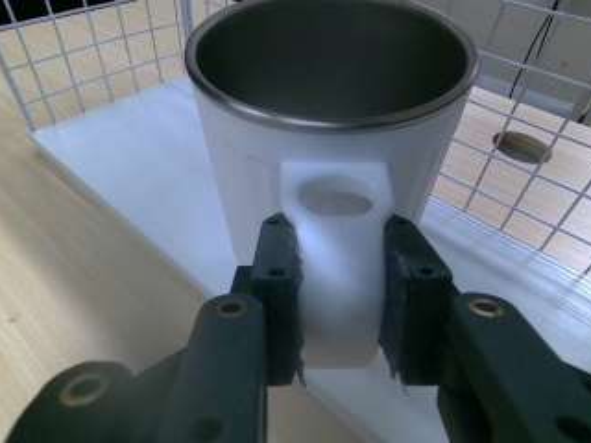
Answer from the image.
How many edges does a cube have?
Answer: A cube has twelve edges.
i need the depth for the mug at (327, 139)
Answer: About 86 mm
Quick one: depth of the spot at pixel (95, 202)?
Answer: About 277 mm
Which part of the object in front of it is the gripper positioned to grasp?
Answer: The gripper's jaws are positioned on either side of the mug's handle.
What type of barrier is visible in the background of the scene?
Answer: A barrier of metal wire mesh is visible in the background.
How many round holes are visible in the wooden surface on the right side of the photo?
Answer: There is one round hole visible in the wooden surface on the right side.
